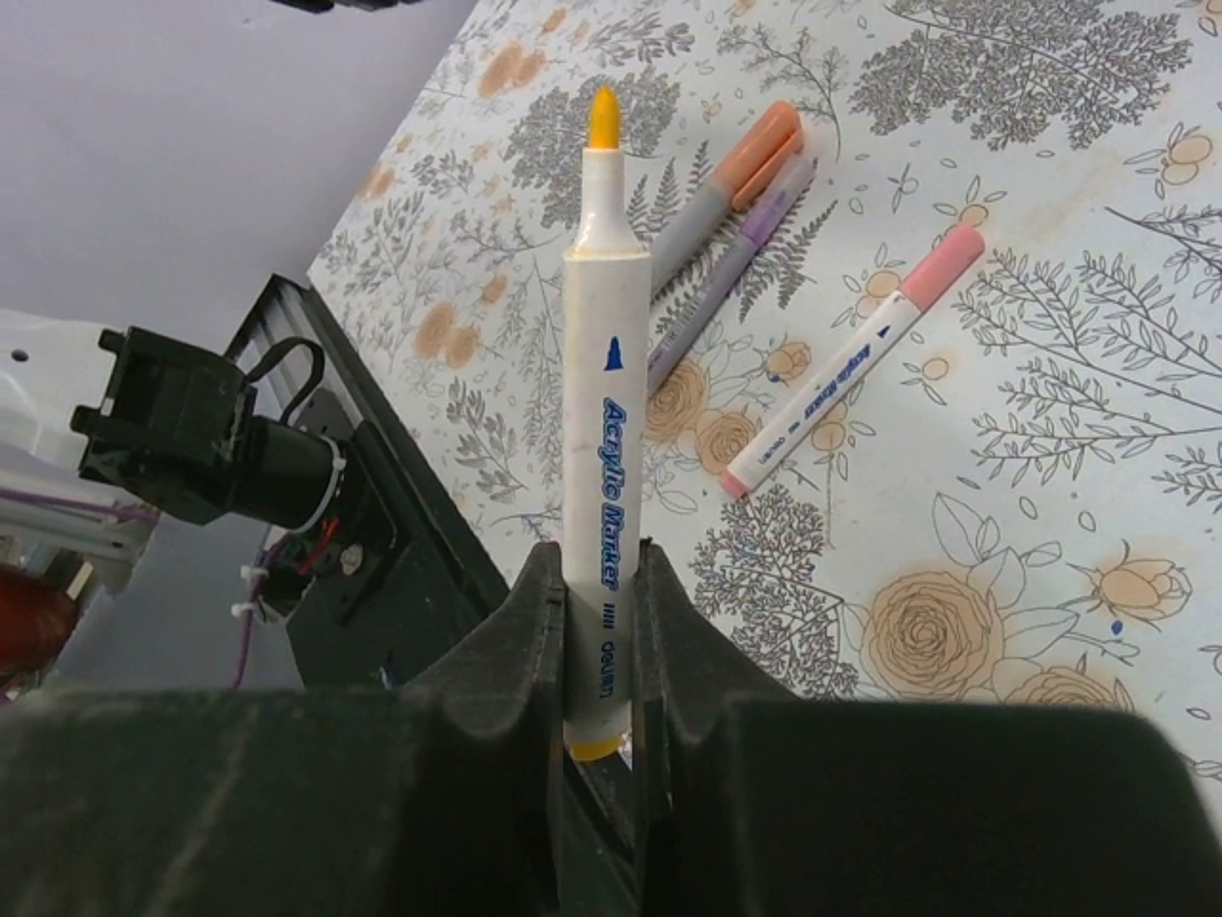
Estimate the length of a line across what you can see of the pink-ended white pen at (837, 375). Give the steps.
True size ≈ 12.2 cm
Endpoints: (726, 490), (976, 232)
Size in the image = √((976 - 726)² + (490 - 232)²) = 359 px
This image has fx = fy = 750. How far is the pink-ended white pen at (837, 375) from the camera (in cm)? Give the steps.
Distance from the camera = focal length × true size / size in the image = 750 × 12.2 / 359 = 25.5 cm
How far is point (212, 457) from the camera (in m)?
0.400
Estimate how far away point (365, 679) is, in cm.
40.1
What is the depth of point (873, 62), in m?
0.315
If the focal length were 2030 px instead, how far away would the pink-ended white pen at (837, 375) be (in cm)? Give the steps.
Distance from the camera = focal length × true size / size in the image = 2030 × 12.2 / 359 = 69.0 cm
